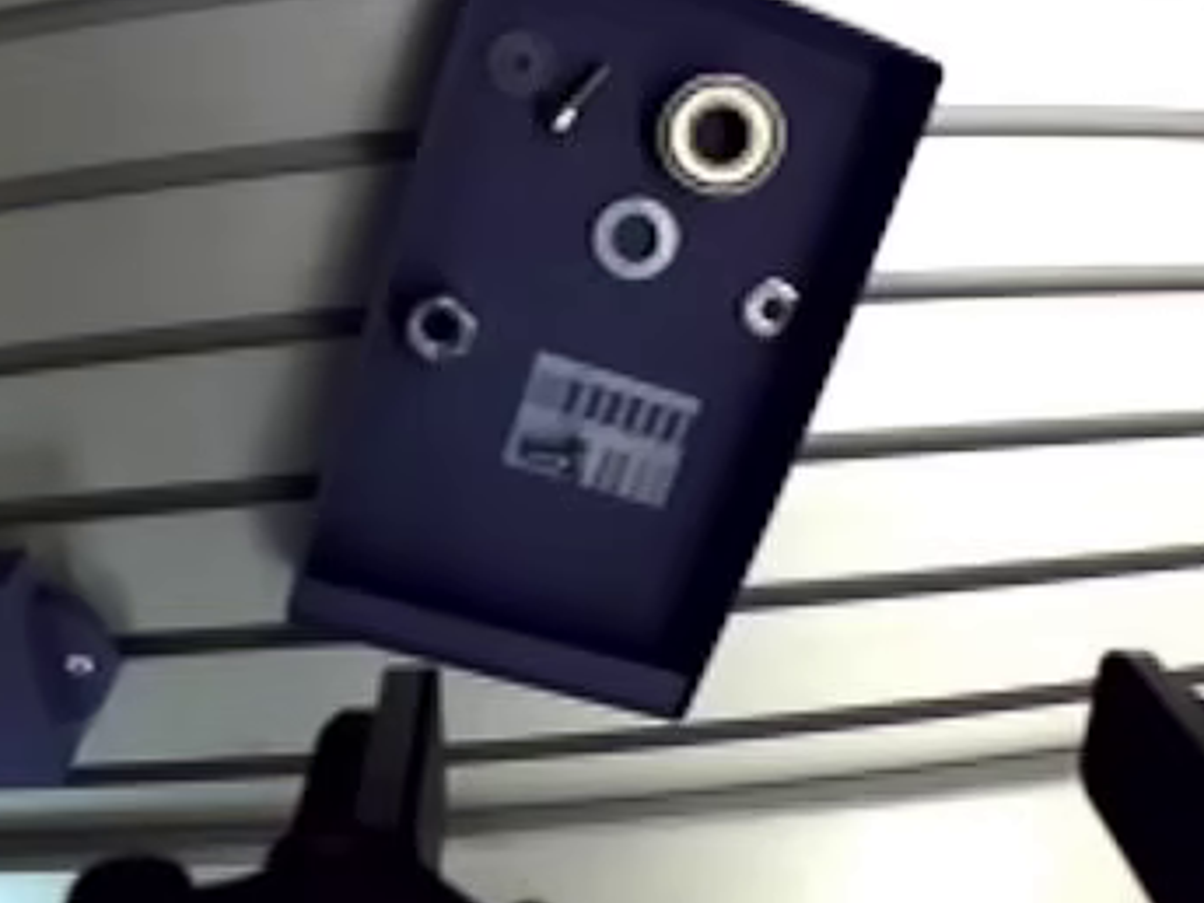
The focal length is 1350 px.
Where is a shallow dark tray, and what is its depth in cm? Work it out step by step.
Position in the image: (530, 568)
Edge pixels: (391, 259), (813, 399)
Apparent size = √((813 - 391)² + (399 - 259)²) = 445 px
True size ≈ 12.6 cm
Distance from the camera = focal length · true size / apparent size = 1350 · 12.6 / 445 = 38.2 cm
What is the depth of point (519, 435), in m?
0.394
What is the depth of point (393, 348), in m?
0.381
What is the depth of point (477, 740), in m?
0.454
